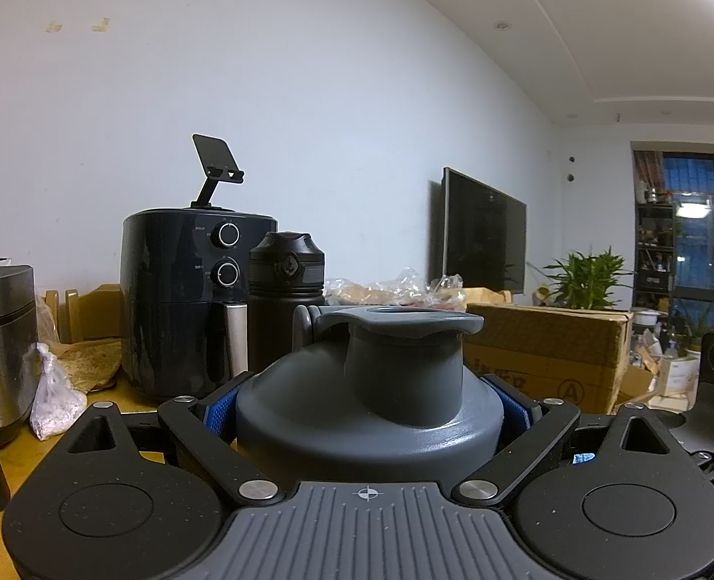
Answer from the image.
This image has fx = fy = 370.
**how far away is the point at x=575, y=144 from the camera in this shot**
Around 2780 mm.

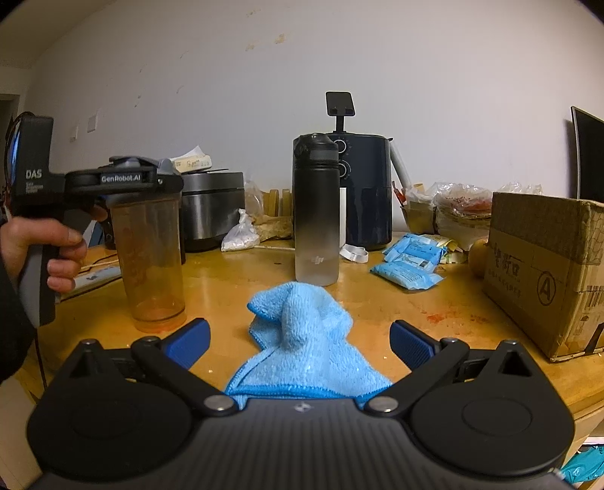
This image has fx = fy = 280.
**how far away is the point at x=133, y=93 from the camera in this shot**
Around 1137 mm.

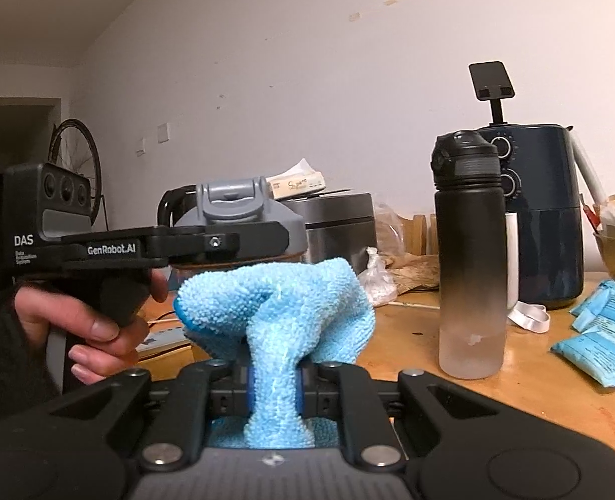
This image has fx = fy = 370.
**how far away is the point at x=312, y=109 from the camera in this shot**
Around 1203 mm.

